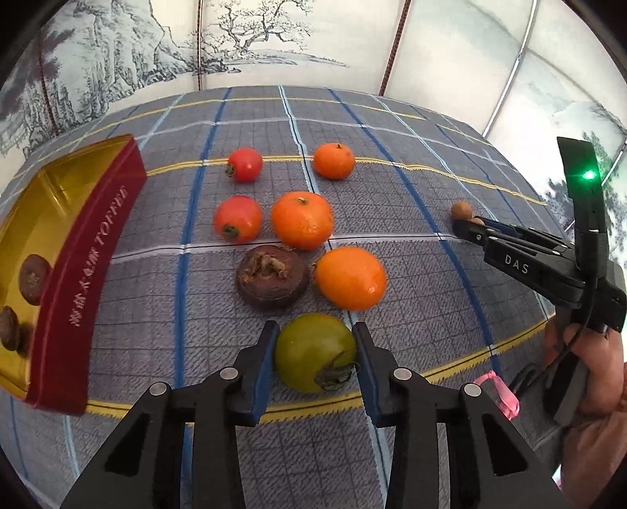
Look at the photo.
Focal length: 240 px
Input: is the dark brown fruit thinner than 6 centimeters across
Answer yes or no.
Output: yes
Input: Measure the straight-line distance from the dark brown fruit at [272, 276] to the green tomato at [314, 351]. Answer in cm. Use a full sentence.
Output: The dark brown fruit and the green tomato sit about 4.6 centimeters from each other.
